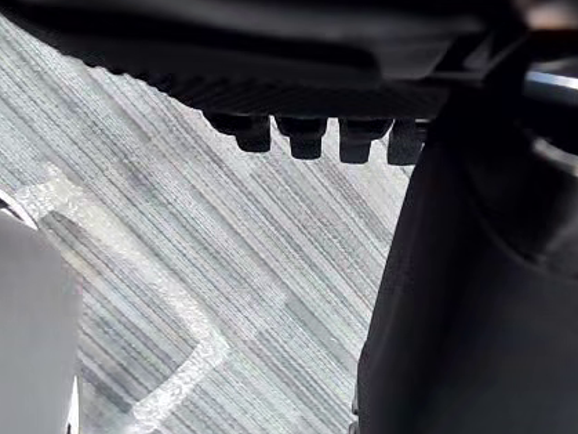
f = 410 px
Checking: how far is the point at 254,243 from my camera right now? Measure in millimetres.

It's 646 mm away.

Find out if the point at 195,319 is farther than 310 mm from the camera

yes

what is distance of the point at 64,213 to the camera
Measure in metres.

That's 0.565 m.

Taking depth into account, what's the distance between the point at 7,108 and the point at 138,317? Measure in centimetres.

30.6 cm

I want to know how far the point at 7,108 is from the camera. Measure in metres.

It's 0.552 m away.

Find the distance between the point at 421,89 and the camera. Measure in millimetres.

Close to 51 mm.

